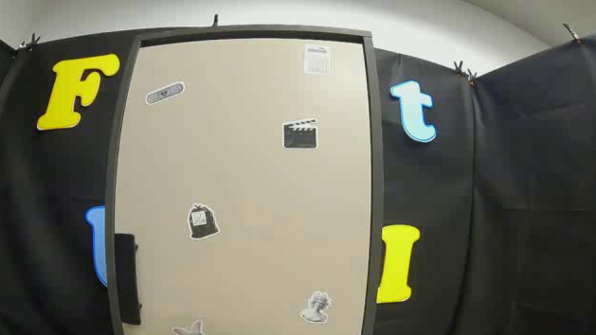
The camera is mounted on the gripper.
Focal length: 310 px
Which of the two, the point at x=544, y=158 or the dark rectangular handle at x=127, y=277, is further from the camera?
The point at x=544, y=158.

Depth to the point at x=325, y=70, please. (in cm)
43cm.

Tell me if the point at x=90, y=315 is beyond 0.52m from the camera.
Yes.

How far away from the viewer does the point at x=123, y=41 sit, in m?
0.91m.

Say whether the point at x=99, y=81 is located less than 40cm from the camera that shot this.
No.

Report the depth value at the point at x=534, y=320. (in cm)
61cm.

